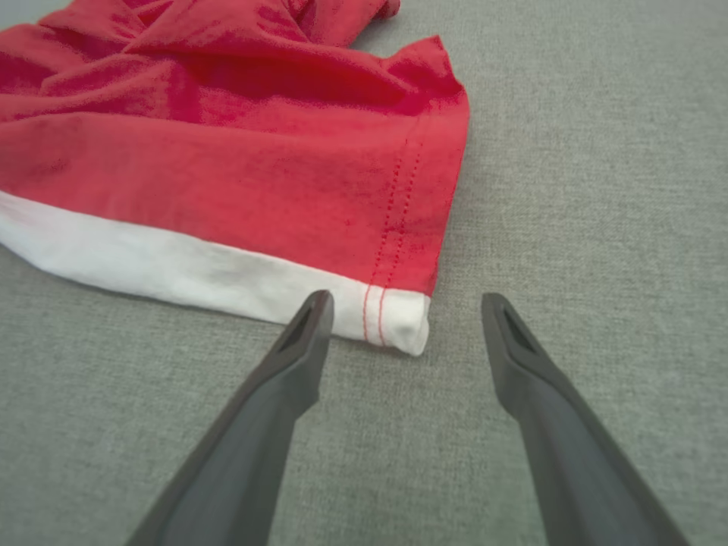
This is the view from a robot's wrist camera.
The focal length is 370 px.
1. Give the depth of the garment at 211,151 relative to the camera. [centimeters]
13.0 centimeters
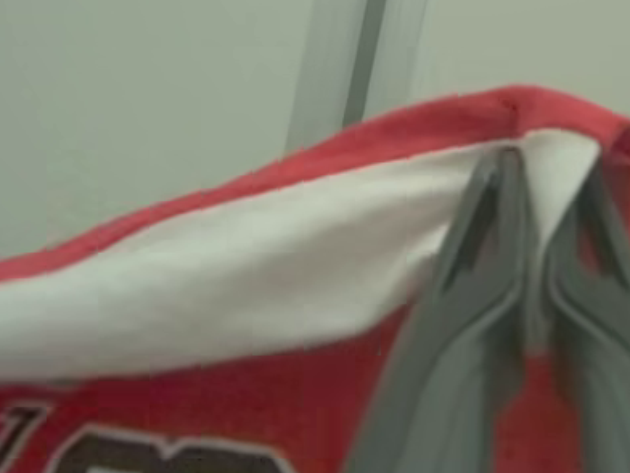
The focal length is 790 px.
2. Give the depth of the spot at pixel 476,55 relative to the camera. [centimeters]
60.0 centimeters
